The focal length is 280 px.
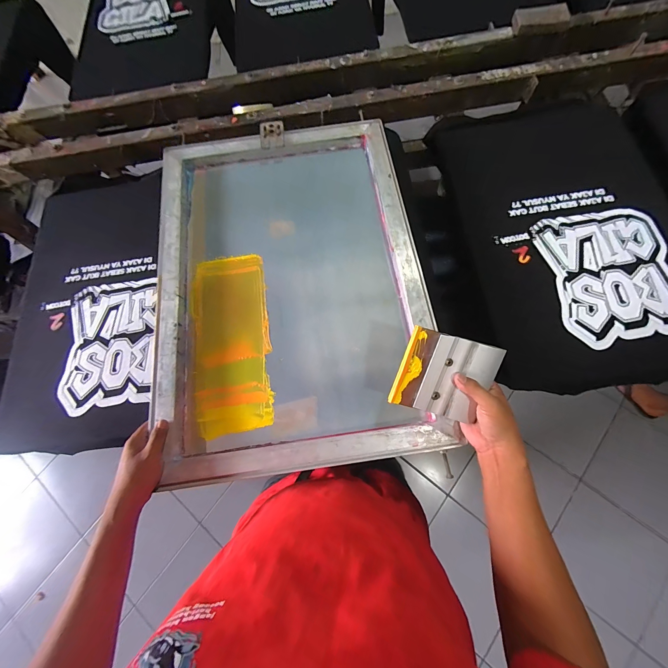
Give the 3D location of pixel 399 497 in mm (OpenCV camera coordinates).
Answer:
(121, 304, 525)

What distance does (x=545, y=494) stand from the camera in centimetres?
127.5

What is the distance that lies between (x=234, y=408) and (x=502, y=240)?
60.5 cm

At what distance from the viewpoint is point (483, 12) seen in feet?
2.774

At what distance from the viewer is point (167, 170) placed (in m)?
0.580

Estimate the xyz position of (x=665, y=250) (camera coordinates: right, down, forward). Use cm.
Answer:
(62.8, -15.7, 53.5)

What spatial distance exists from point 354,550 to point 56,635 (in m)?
0.339

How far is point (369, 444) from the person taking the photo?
1.355 feet

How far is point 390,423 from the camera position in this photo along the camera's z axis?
1.500 ft

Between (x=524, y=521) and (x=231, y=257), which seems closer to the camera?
(x=524, y=521)

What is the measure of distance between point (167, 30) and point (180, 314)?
95.3 centimetres

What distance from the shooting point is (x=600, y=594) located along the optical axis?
3.891 ft

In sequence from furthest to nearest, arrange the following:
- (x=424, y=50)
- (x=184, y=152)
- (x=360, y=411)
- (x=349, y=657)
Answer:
(x=424, y=50)
(x=184, y=152)
(x=360, y=411)
(x=349, y=657)

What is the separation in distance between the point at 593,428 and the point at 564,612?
1.315 meters

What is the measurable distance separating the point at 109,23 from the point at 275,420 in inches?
49.64

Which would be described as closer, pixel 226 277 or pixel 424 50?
pixel 226 277

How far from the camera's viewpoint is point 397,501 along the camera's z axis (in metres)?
0.509

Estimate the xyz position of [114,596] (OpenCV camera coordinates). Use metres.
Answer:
(-0.275, 0.329, 0.355)

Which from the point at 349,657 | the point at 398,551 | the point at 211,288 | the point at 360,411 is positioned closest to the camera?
the point at 349,657

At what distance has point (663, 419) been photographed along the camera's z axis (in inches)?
47.82

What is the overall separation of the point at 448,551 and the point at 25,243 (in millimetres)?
1893

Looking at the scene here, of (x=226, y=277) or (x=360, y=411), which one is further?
(x=226, y=277)

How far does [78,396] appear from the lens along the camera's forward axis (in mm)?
541
